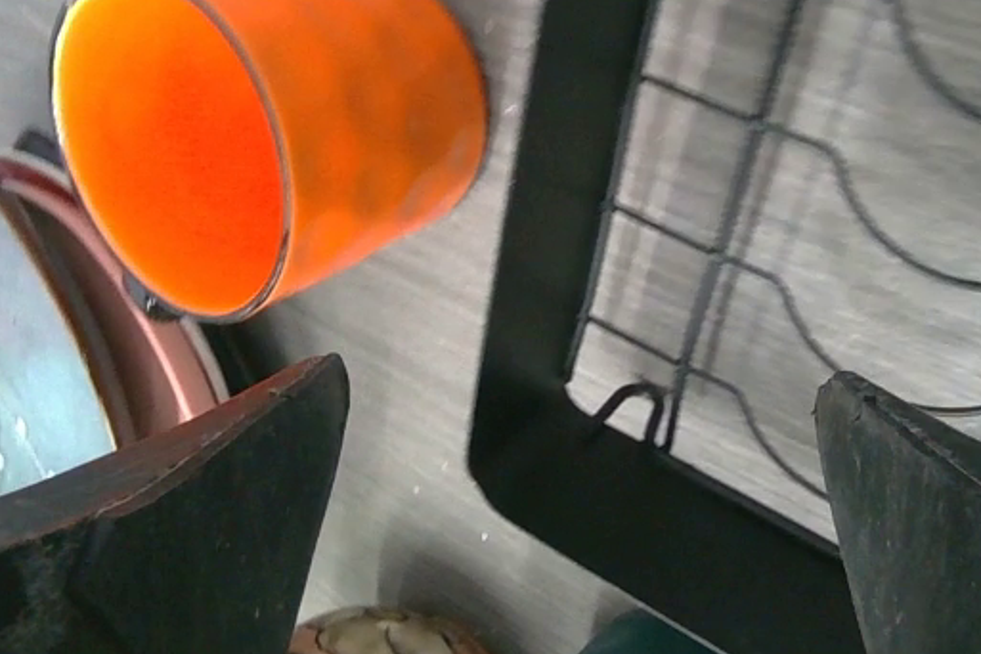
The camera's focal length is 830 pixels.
Determine the left-right offset of the orange mug from the fingertips.

Roughly 2.7 in left.

how far till the fingertips are even with the orange mug

The orange mug is 2.4 in ahead.

Exercise: find the lateral displacement from the fingertips to the dish rack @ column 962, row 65.

That's 3.4 in right.

Compute the distance along the gripper's forward axis from the finger tips to the dish rack.

I'd say 2.9 in.

